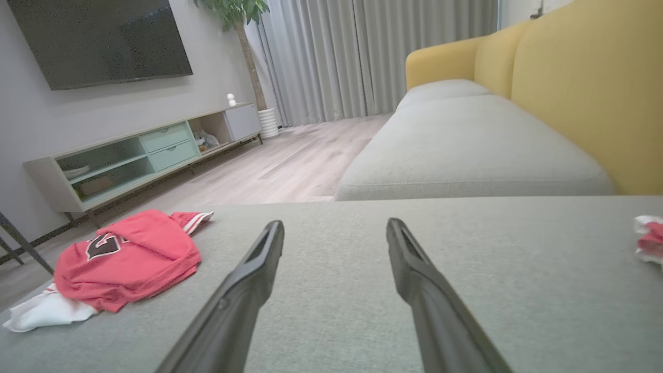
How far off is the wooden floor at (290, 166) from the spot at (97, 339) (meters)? 1.833 meters
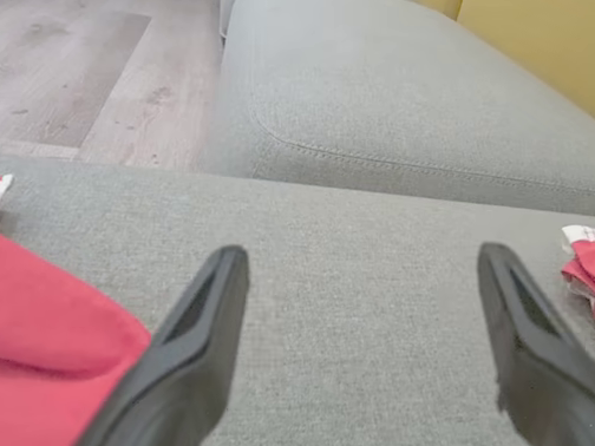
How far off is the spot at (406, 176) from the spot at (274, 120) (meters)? 0.147 meters
